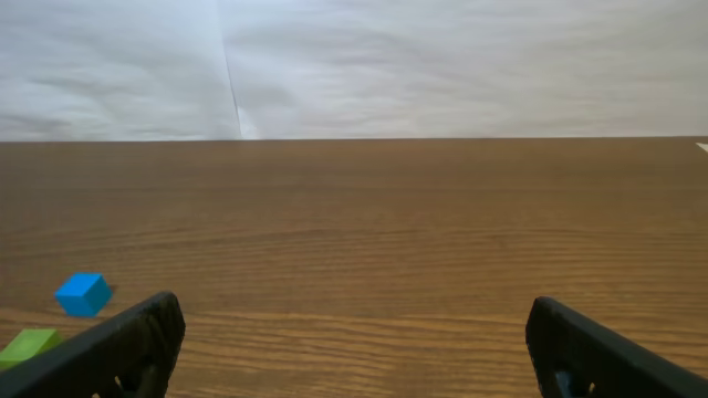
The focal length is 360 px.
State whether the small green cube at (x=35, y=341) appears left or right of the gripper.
Left.
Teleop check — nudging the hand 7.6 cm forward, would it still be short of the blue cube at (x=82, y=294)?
Yes.
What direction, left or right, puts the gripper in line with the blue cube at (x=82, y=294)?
Left.
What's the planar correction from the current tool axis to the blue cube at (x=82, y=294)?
23.5 cm left, 14.2 cm down.
